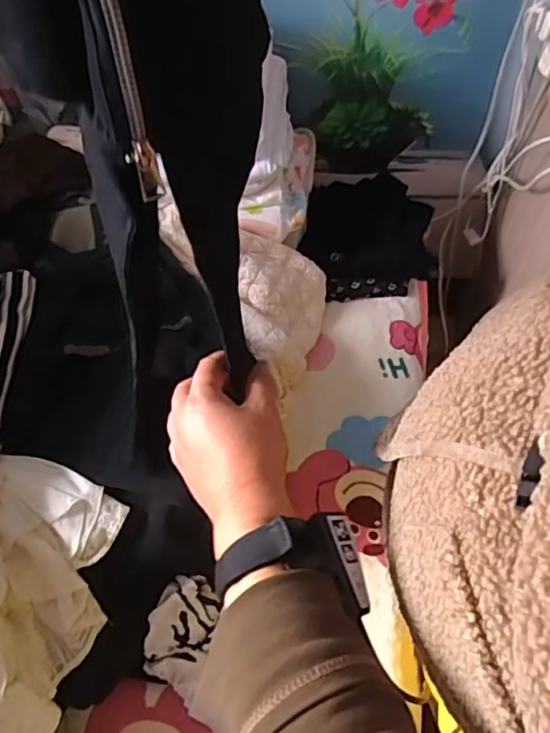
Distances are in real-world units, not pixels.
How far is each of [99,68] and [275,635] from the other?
274 mm

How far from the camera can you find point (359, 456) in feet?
2.973

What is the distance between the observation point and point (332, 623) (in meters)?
0.303

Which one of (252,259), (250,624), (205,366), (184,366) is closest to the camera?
(250,624)

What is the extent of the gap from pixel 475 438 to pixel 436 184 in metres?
1.108

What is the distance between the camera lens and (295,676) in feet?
0.903

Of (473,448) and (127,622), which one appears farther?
(127,622)

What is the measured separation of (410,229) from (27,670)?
93.9 centimetres

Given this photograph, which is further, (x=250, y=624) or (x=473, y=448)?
(x=250, y=624)

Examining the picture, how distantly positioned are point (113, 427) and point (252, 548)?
538mm

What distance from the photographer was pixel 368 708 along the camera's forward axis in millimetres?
266

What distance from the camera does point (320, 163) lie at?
1248 millimetres

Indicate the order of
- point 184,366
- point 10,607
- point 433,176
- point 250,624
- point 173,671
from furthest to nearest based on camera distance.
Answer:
point 433,176
point 184,366
point 173,671
point 10,607
point 250,624

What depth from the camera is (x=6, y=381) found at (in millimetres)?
775

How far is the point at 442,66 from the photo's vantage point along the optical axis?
1.056 m

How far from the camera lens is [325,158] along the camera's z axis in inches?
48.65

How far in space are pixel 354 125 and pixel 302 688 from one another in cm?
111.5

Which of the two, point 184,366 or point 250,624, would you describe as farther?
point 184,366

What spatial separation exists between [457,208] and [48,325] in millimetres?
886

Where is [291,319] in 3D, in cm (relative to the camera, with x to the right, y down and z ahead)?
(3.0, -8.4, 102.0)

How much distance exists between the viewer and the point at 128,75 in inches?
8.91

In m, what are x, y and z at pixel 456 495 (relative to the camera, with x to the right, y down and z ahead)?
(0.089, 0.063, 0.279)

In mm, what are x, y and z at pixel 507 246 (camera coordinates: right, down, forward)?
(479, -247, 1170)
